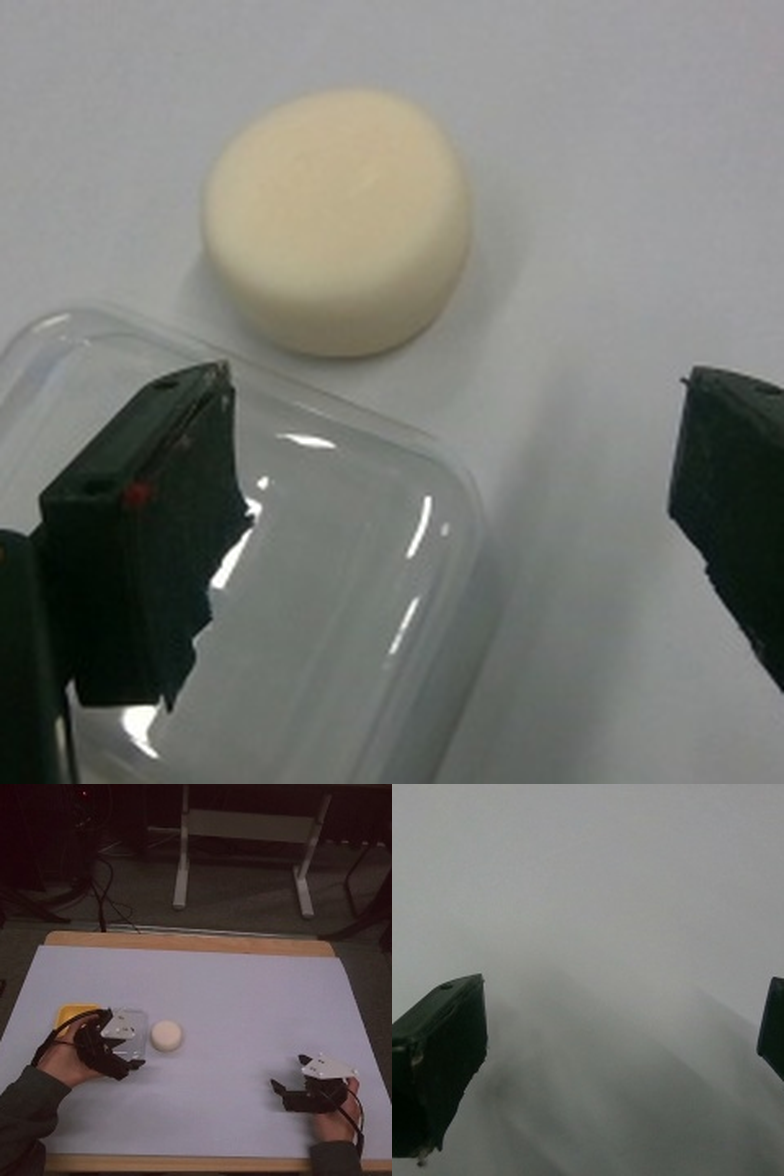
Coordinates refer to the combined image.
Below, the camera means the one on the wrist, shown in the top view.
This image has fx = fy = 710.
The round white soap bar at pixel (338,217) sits 16 centimeters from the camera.
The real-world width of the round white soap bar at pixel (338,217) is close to 6 centimeters.
